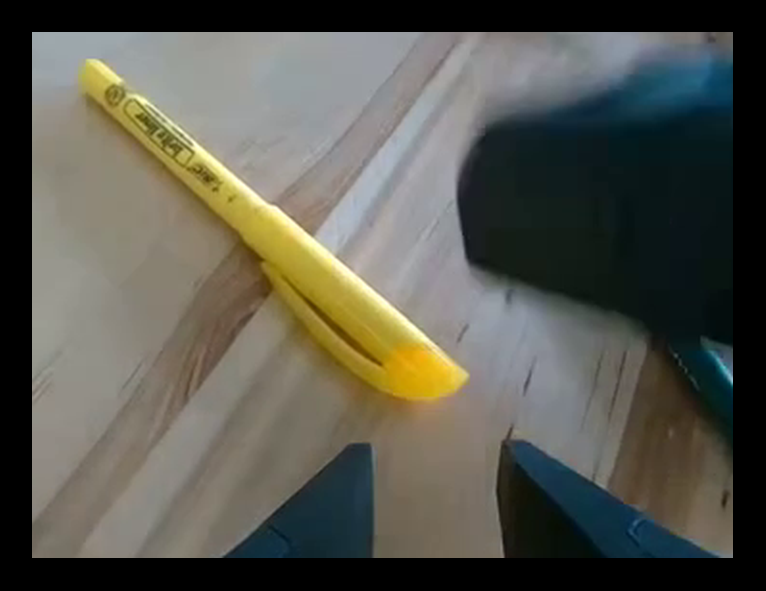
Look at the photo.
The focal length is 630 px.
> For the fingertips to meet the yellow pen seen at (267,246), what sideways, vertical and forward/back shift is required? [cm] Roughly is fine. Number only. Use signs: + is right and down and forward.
(-4, -3, 5)
